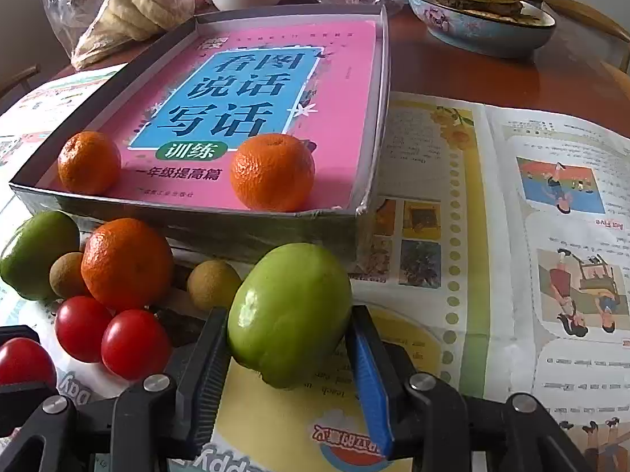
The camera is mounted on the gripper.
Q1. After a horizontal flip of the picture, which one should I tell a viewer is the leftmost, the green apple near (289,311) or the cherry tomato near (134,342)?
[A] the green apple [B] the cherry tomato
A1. [A]

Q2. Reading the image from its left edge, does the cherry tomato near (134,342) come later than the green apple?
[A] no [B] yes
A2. [A]

